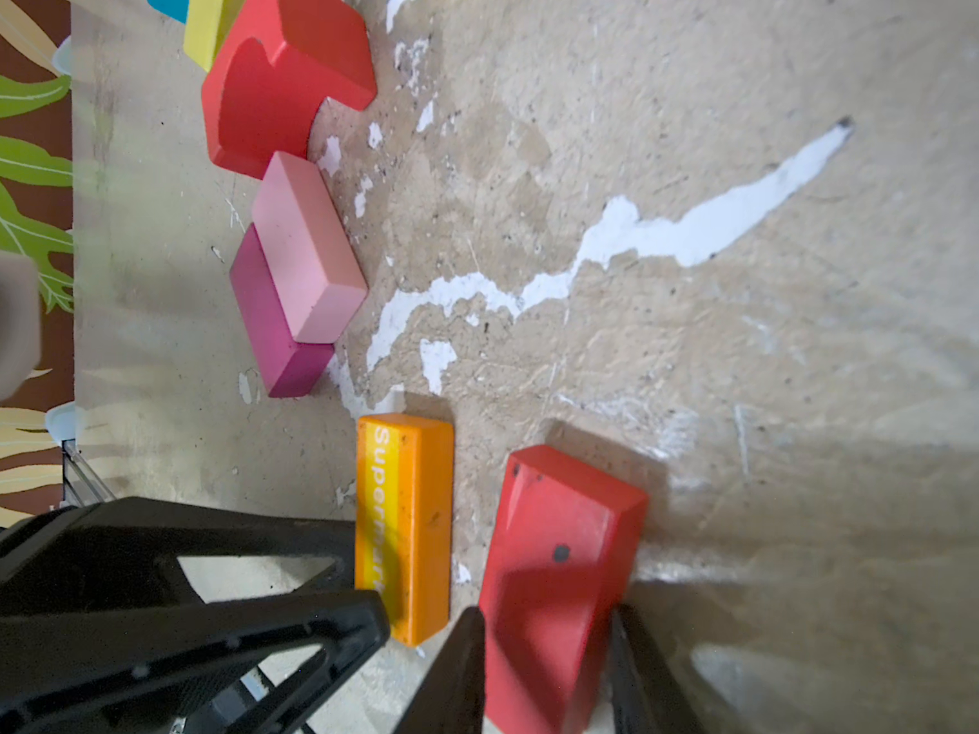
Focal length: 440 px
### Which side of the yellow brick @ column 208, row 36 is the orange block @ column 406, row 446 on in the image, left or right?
Right.

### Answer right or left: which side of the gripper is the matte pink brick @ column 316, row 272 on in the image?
Left.

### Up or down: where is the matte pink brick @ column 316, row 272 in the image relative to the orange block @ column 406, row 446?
Up.

